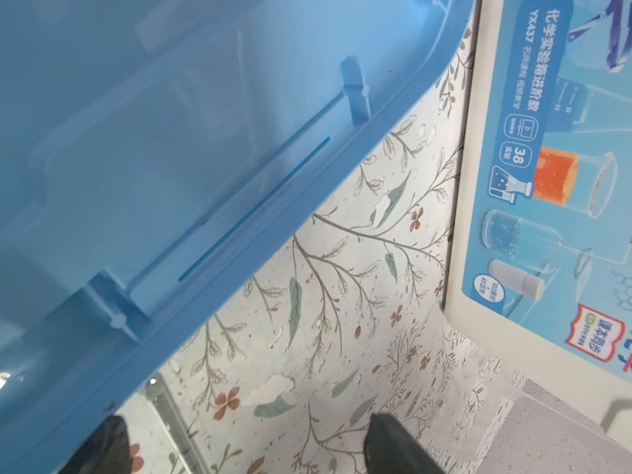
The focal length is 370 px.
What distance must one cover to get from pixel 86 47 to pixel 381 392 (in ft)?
0.875

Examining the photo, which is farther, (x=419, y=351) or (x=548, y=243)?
(x=419, y=351)

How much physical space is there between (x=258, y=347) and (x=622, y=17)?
18.2cm

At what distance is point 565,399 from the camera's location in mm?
252

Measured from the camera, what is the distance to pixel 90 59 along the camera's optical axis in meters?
0.073

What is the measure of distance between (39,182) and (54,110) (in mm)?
15

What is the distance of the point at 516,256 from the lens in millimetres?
233

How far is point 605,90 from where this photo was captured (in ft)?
0.558

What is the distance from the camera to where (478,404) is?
538mm

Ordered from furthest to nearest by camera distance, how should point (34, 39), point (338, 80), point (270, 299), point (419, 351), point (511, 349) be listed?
point (419, 351)
point (511, 349)
point (270, 299)
point (338, 80)
point (34, 39)

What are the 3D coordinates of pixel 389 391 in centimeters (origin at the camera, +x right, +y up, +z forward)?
(5.1, -10.6, 29.3)

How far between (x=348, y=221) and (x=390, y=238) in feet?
0.144

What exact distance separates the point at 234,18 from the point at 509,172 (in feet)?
0.558

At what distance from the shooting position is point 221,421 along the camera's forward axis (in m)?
0.158

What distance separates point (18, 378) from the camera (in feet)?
0.280

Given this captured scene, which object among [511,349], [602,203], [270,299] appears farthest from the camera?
[511,349]

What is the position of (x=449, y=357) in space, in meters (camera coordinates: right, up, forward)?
(0.119, -0.103, 0.375)

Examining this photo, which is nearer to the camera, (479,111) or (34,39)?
(34,39)

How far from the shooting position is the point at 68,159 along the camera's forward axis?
76mm

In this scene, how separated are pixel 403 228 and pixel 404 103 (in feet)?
0.278

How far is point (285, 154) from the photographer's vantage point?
0.124 m

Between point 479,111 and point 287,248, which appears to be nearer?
point 287,248

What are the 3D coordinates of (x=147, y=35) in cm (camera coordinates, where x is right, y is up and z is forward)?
(-3.9, 4.4, 8.0)
